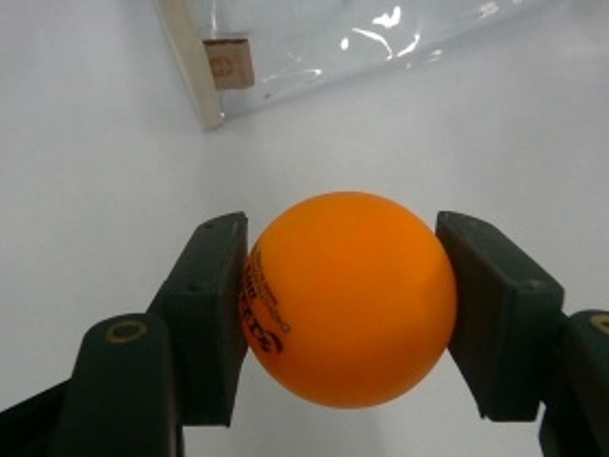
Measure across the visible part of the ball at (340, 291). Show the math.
Physical size ≈ 4.1 cm
Endpoints: (272, 223), (424, 375)
Apparent size = √((424 − 272)² + (375 − 223)²) = 215 px
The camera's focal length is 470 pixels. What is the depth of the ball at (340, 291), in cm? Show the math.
Depth = focal length × physical size / apparent size = 470 × 4.1 / 215 = 9.0 cm
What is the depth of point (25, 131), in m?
0.25
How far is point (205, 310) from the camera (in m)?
0.08
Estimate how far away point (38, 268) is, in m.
0.24
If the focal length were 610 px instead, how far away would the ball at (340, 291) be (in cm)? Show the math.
Depth = focal length × physical size / apparent size = 610 × 4.1 / 215 = 11.6 cm
